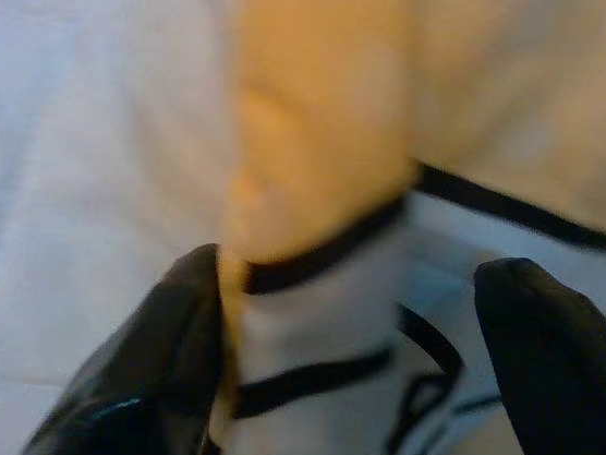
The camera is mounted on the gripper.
Q: The surface at [379, 144] is less than 0.03 m from camera, true?
A: No
Q: Would you say the surface at [379, 232] sits under 0.05 m away from the camera?
A: No
Q: How far does the surface at [354, 181] lie from the point of view of this shot?
A: 0.074 m
Q: What's the camera's distance to the blanket at pixel [329, 193]?
A: 0.073 m
Q: Which lies at the greater depth: the surface at [463, 358] or the surface at [481, 12]?
A: The surface at [463, 358]
Q: How much distance separates the camera from the surface at [499, 24]?
A: 0.082 m
